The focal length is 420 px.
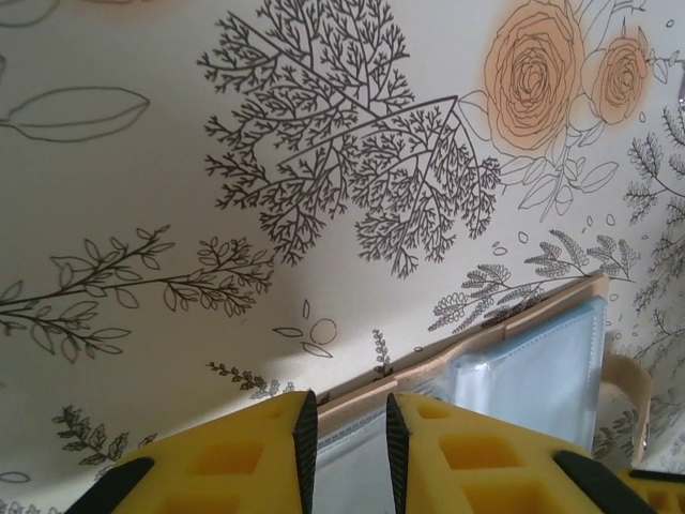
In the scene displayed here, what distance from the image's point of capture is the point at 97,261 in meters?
0.08

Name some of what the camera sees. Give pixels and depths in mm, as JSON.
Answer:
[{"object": "card holder", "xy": [535, 369], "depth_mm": 148}]

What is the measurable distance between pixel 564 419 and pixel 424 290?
0.10m

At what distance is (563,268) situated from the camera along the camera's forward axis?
148mm

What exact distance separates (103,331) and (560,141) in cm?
13.3

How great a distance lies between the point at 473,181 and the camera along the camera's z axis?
0.379ft

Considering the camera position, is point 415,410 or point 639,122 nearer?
point 415,410

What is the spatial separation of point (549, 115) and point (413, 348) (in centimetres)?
8.0

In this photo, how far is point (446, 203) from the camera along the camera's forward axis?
0.11m

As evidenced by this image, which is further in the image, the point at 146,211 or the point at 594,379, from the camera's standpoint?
the point at 594,379

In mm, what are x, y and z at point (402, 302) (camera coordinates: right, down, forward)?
(16, 12, 115)

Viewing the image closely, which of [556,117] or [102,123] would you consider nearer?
[102,123]

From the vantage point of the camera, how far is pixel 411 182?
105 mm

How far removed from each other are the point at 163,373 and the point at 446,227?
0.260ft

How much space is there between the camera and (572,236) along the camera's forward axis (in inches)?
5.71

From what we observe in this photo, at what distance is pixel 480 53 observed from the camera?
0.10 m

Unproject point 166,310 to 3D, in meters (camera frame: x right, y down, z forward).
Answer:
(-0.037, 0.011, 0.085)

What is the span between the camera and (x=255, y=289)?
9.3cm
